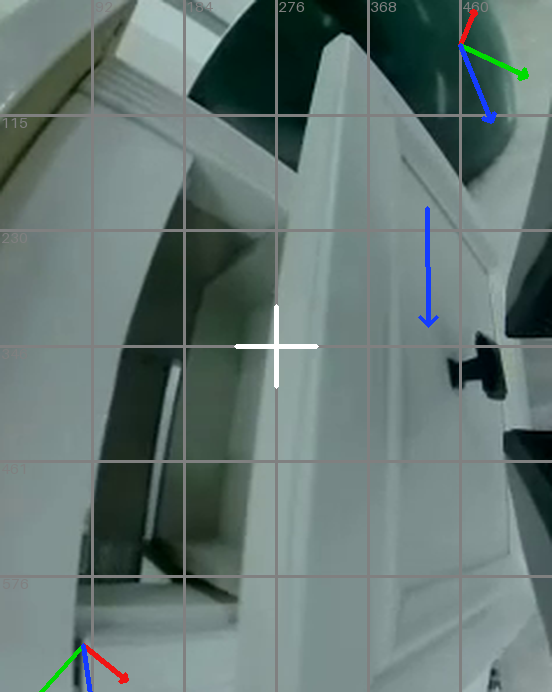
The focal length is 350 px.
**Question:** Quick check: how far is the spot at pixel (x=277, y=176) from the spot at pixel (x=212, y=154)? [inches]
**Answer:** 2.5 in

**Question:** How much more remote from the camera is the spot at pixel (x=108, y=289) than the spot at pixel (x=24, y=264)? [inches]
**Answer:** 1.0 in

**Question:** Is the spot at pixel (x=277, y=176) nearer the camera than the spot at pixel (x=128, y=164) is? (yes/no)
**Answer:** no

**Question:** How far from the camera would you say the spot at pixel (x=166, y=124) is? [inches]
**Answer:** 9.0 in

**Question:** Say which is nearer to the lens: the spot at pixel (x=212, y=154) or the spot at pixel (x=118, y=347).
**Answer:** the spot at pixel (x=118, y=347)

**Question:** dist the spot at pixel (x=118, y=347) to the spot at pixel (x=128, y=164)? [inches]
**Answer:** 4.6 in

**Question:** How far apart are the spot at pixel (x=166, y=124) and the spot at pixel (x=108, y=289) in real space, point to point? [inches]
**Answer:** 5.2 in

